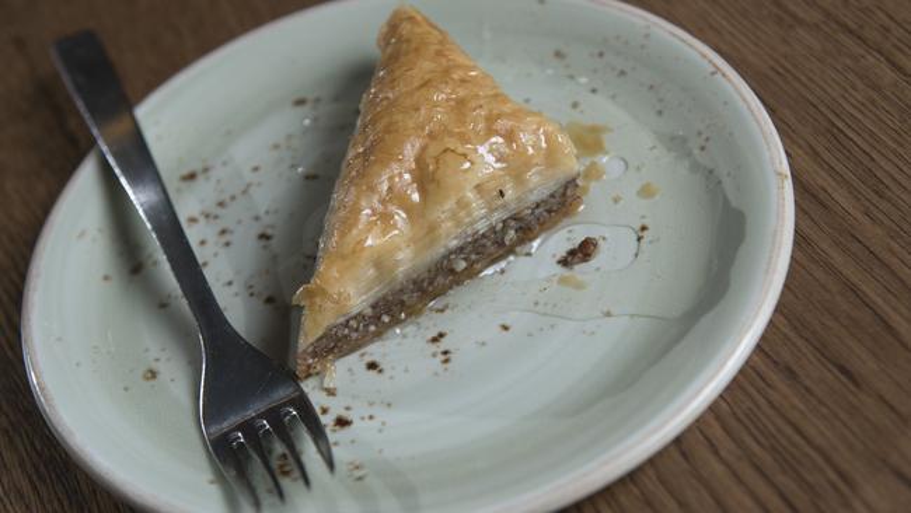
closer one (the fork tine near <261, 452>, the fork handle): fork tine
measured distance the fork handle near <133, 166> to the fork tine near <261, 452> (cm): 12
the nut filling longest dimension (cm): 10
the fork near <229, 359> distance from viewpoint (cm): 41
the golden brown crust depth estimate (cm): 43
